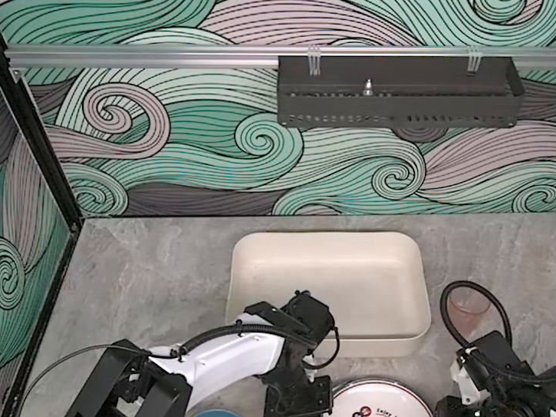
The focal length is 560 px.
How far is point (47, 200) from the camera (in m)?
1.18
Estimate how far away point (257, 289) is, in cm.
112.4
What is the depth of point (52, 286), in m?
1.18
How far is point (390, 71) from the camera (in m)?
0.99
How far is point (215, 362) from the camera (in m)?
0.57
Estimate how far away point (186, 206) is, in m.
1.25
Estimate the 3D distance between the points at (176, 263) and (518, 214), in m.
0.77
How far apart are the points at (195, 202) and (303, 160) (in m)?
0.27
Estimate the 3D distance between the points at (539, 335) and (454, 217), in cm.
34.6
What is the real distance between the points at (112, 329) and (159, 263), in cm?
17.6
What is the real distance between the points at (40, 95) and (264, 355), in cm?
74.6
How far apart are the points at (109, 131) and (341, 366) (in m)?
0.66
